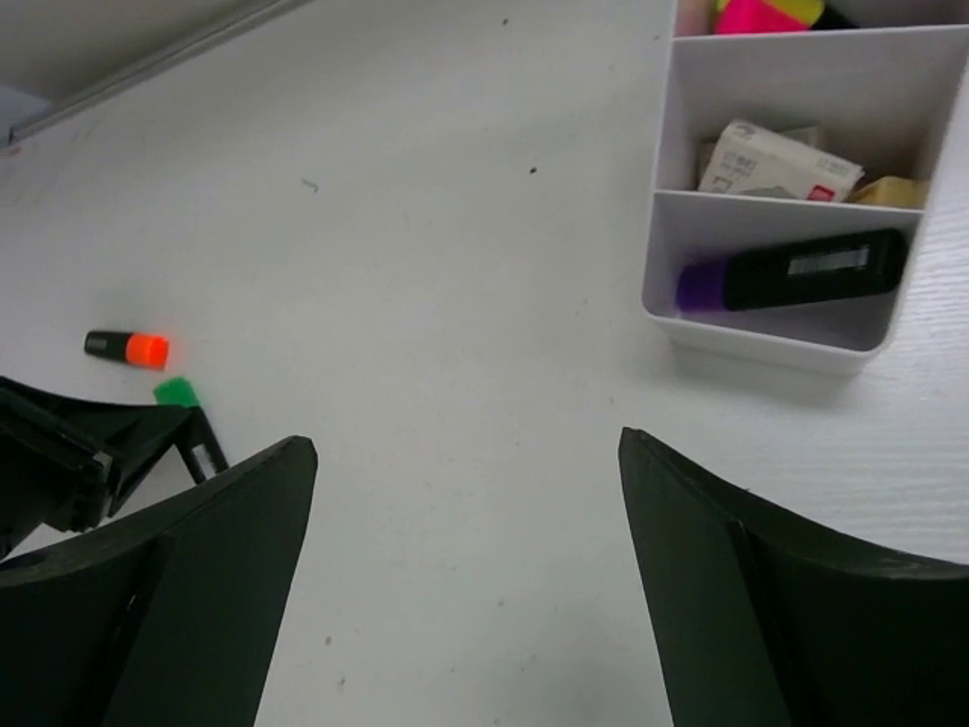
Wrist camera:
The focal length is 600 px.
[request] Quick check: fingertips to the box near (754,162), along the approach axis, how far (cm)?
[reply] Approximately 14.0 centimeters.
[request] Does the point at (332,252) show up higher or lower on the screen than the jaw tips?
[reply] In the picture, the point at (332,252) appears higher than the jaw tips.
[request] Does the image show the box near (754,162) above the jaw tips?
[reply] Yes.
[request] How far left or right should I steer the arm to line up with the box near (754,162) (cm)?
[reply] Should be 11.6 centimeters to the right.
